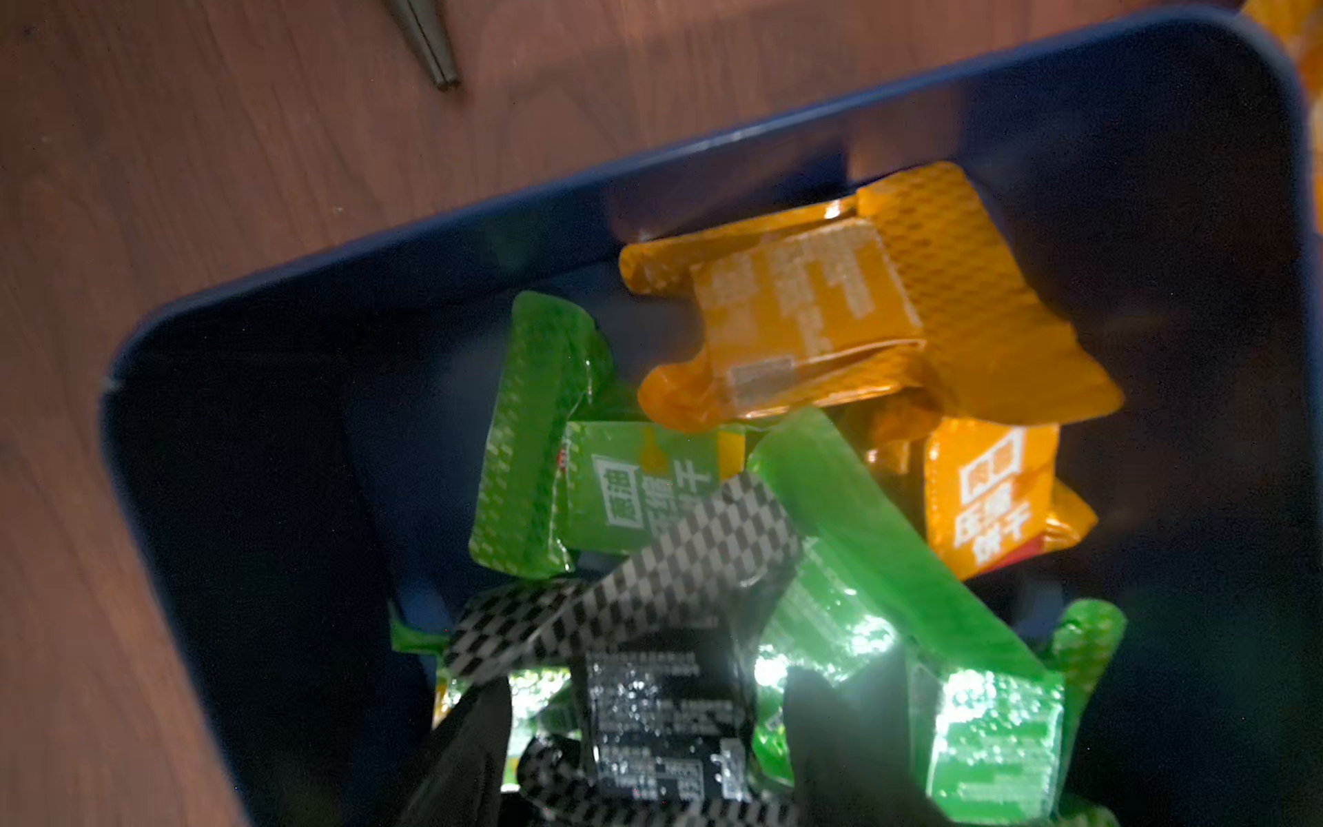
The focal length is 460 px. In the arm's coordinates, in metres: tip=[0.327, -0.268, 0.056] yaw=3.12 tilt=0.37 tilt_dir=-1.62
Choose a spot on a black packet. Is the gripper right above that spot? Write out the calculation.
Black packet: pixel (665, 745)
Going straight down, the gripper lands at: (653, 682)
Gap right in the picture ~ 0.002 m
Gap up in the picture ~ -0.014 m
Picture right, in the arm's axes = (cos(yaw), sin(yaw)) = (cos(3.12), sin(3.12)) = (-1.000, 0.022)
Picture up, in the arm's axes = (-sin(yaw), cos(yaw)) = (-0.022, -1.000)
Move = gap right * picture right + gap up * picture up = 0.002 * (-1.000, 0.022) + (-0.014) * (-0.022, -1.000) = (-0.002, 0.014) m
New position = tip + move = (0.327, -0.268) + (-0.002, 0.014) = (0.325, -0.254) m
Length of the move = sqrt((-0.002)**2 + 0.014**2) = 0.014 m
Lined up (within 0.02 m)? 0.014 < 0.02, so yes
